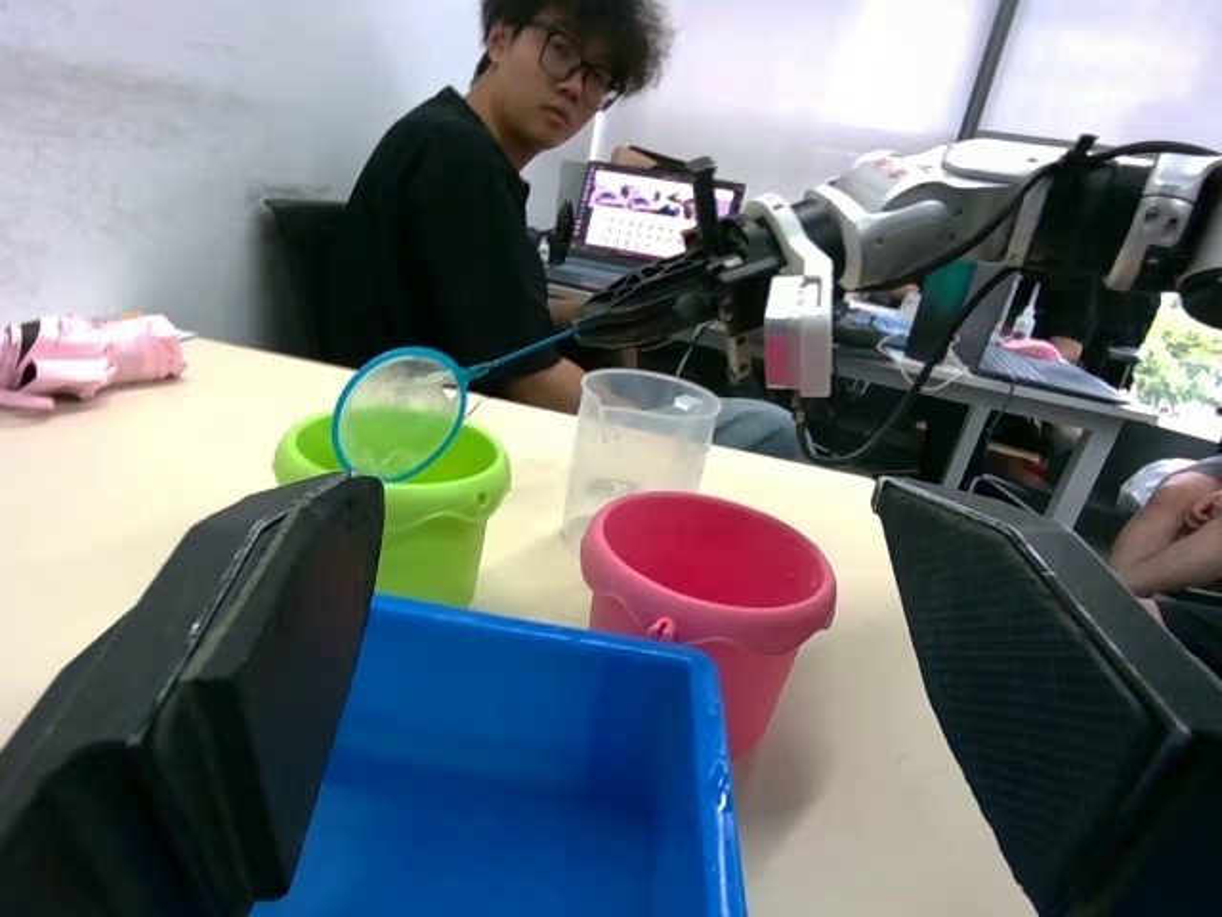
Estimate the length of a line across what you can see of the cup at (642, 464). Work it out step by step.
Physical size ≈ 7.7 cm
Endpoints: (574, 455), (701, 473)
Apparent size = √((701 − 574)² + (473 − 455)²) = 128 px
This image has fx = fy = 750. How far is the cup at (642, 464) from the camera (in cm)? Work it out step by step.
Distance = focal length × physical size ÷ apparent size = 750 × 7.7 ÷ 128 = 45.1 cm
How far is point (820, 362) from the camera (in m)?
0.33
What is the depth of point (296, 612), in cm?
6.9
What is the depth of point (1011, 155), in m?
0.39
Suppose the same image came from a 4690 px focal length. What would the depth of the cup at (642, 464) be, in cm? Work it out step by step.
Distance = focal length × physical size ÷ apparent size = 4690 × 7.7 ÷ 128 = 282.1 cm
